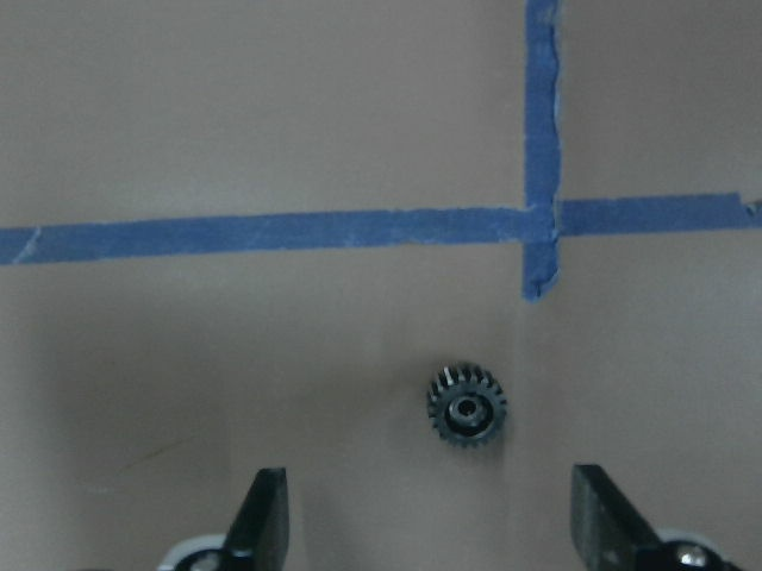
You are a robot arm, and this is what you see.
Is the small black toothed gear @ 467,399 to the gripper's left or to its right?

That's right.

